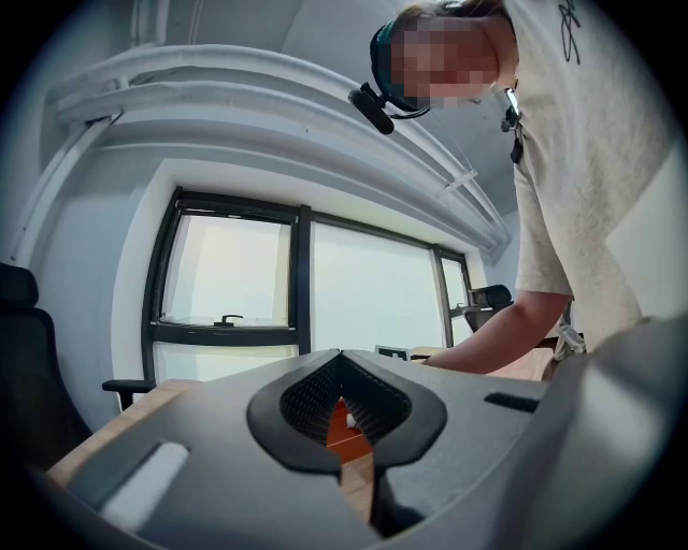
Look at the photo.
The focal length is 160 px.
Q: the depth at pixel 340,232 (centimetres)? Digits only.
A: 137.5
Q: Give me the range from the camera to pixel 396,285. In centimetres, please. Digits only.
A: 153.3
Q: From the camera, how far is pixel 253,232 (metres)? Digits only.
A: 1.031
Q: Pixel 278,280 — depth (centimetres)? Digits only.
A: 104.3
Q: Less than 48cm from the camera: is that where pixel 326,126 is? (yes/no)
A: No.
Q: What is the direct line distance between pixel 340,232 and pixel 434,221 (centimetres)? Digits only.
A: 105.8
